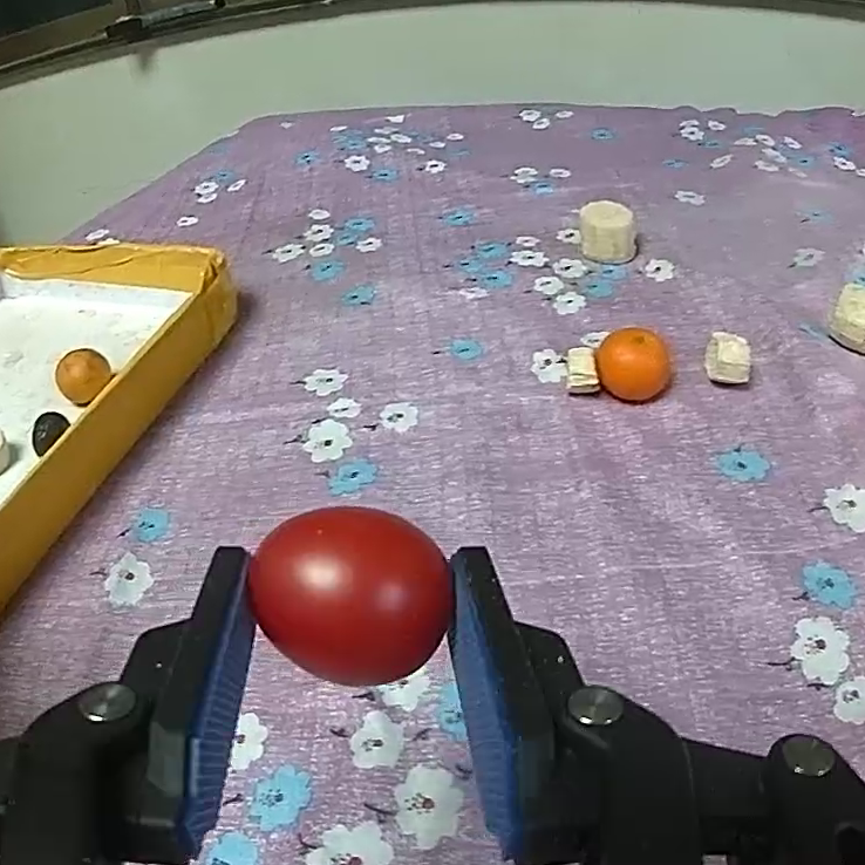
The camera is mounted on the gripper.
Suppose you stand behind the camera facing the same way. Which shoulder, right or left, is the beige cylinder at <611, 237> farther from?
left
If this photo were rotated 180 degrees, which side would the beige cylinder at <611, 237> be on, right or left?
left
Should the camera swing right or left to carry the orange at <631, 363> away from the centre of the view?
left
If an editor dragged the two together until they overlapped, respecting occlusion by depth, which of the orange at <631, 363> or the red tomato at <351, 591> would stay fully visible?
the red tomato
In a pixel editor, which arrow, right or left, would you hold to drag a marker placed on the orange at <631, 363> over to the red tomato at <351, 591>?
left
